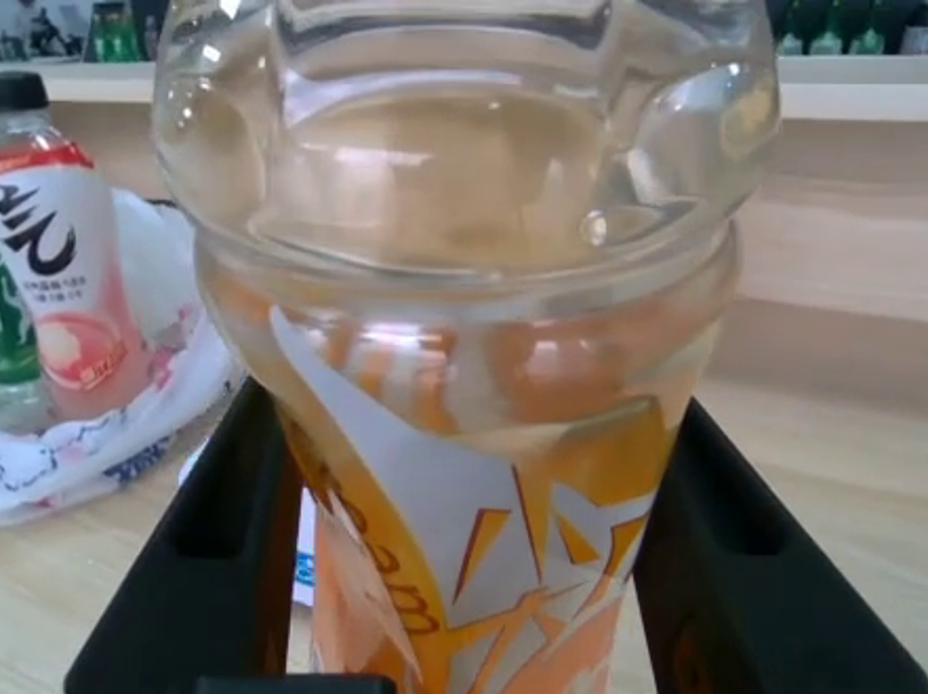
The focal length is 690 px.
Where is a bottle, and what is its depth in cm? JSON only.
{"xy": [45, 200], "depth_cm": 37.0}
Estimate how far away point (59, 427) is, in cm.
37.6
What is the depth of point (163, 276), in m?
0.507
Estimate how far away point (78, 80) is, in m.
0.627
